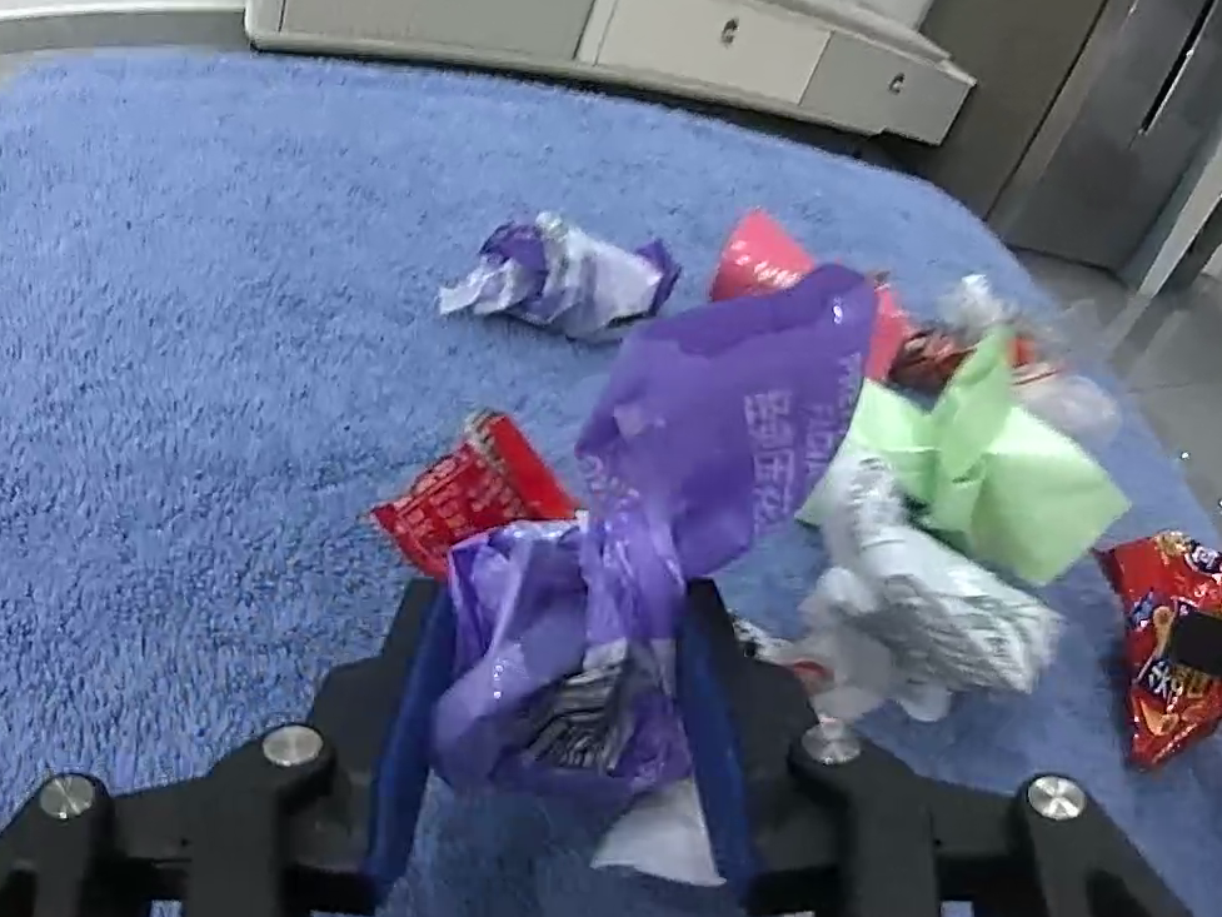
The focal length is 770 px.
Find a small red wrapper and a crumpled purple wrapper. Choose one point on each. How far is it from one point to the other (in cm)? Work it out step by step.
Small red wrapper: pixel (468, 502), depth ~ 16.6 cm
Crumpled purple wrapper: pixel (562, 282), depth ~ 23.3 cm
Difference across the image ~ 6.2 cm
Depth difference = 23.3 - 16.6 = 6.7 cm
Straight-line distance = sqrt(difference across the image**2 + depth difference**2) = sqrt(6.2**2 + 6.7**2) = 9.1 cm
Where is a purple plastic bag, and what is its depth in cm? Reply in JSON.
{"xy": [699, 433], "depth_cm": 11.2}
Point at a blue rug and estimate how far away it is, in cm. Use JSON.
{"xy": [75, 330], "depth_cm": 19.5}
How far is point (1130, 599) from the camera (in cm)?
19.9
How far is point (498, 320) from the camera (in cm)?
24.7
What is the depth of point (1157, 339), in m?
2.015
